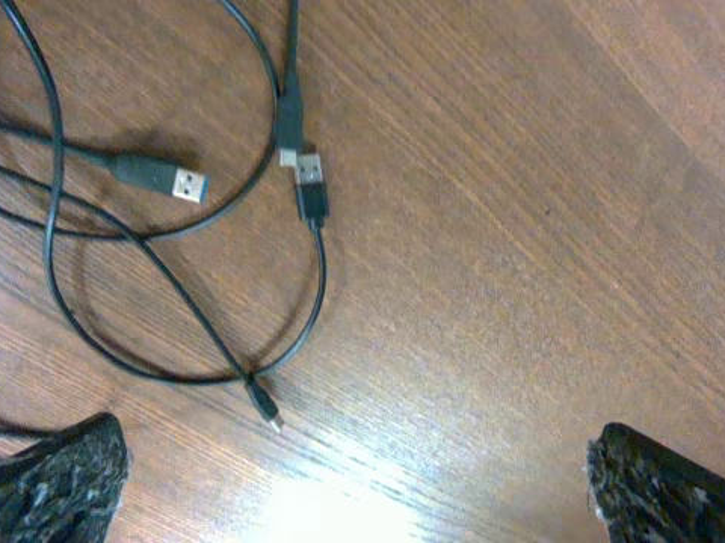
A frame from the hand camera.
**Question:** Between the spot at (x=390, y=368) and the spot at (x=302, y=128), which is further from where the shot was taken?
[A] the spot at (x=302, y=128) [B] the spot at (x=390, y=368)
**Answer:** B

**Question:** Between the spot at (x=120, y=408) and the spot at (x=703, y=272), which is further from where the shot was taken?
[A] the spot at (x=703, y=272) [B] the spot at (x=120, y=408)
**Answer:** A

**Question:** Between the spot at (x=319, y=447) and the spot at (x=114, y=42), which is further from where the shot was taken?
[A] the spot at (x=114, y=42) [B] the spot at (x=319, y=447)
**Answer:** B

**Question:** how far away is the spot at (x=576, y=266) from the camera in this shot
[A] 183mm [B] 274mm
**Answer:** B

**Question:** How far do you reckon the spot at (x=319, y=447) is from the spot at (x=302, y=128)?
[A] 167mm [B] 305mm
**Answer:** A

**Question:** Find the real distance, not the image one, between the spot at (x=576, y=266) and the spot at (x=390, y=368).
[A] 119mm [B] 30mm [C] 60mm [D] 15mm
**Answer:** A

